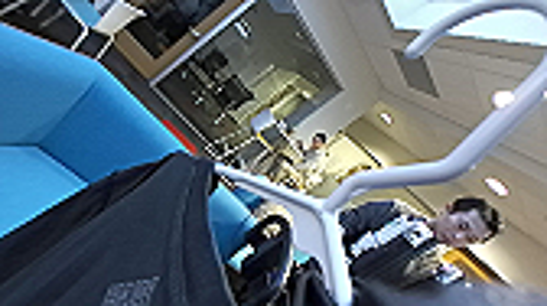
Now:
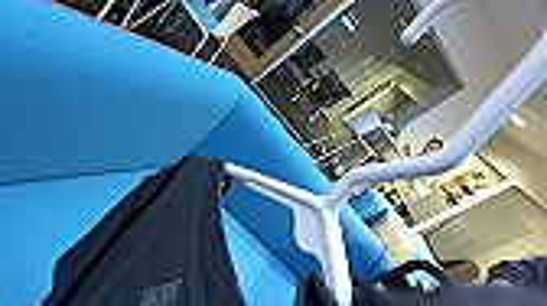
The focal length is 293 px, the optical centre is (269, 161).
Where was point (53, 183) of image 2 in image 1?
out of view
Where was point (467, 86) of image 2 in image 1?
[346, 89]
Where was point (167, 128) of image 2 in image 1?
[16, 115]
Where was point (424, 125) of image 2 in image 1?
[313, 123]
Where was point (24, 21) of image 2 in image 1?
out of view
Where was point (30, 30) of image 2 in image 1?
out of view
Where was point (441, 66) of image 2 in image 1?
[324, 71]
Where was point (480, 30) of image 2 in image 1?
[351, 42]
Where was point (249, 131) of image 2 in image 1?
[114, 121]
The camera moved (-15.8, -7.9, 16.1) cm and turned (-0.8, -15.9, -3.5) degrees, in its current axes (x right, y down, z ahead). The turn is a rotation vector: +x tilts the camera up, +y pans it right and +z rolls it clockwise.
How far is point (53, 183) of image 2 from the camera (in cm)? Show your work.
In image 1: out of view, so can't triangulate
Depth by eye: about 58.6 cm
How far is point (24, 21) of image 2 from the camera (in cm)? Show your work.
In image 1: out of view, so can't triangulate
Depth by eye: about 37.3 cm
